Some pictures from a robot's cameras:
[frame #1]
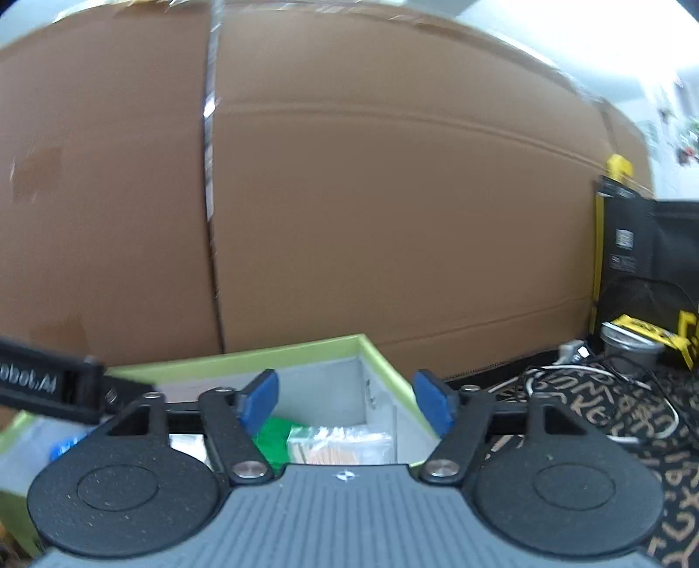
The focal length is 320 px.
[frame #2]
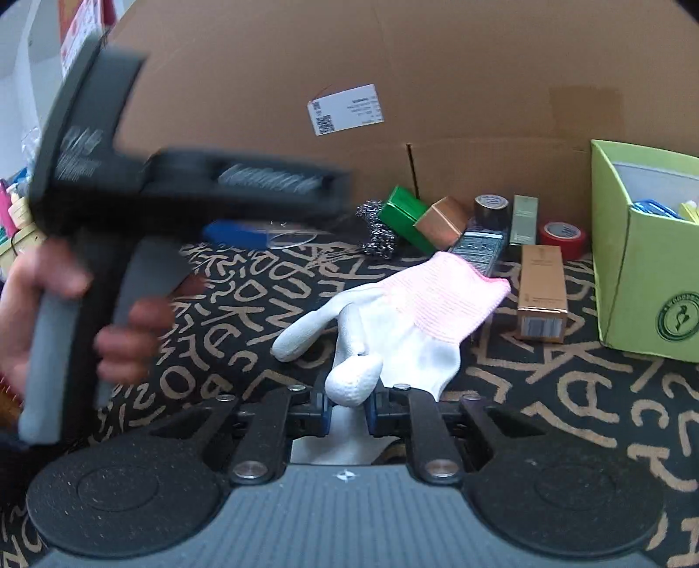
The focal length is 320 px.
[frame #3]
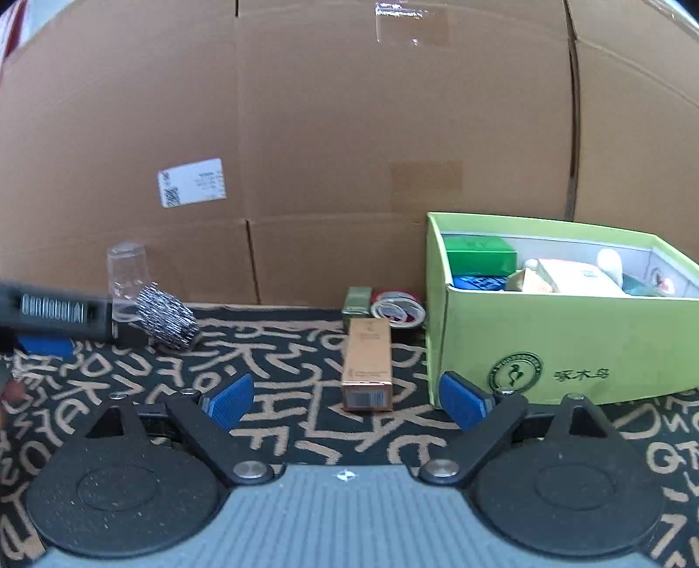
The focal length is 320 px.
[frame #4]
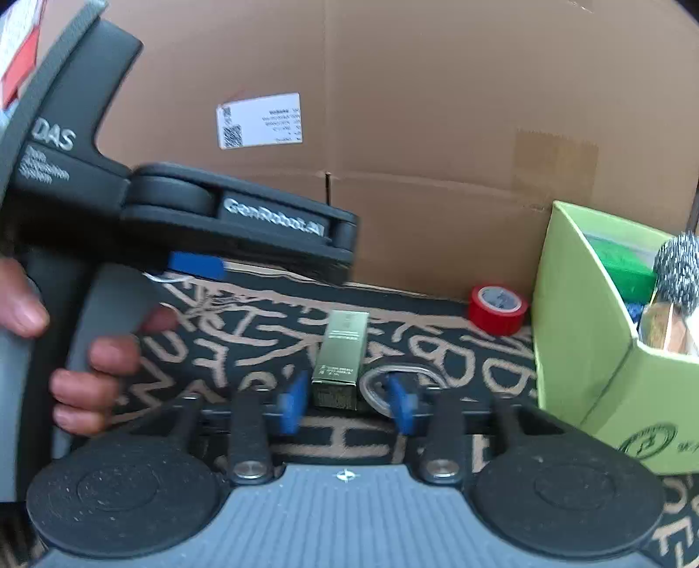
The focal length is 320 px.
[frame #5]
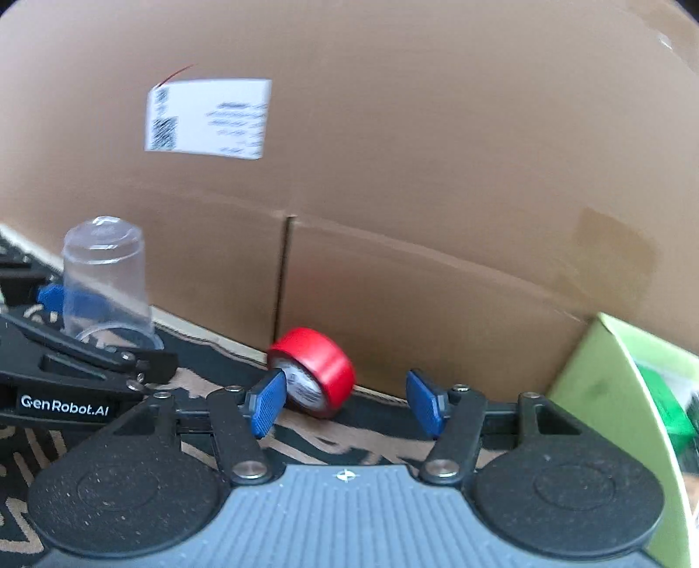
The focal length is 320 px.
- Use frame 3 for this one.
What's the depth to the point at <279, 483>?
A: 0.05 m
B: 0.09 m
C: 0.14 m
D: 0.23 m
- A: 0.05 m
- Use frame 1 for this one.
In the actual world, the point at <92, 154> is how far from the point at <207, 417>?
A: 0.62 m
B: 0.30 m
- B: 0.30 m
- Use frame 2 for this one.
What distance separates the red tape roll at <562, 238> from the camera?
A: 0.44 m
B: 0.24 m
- B: 0.24 m
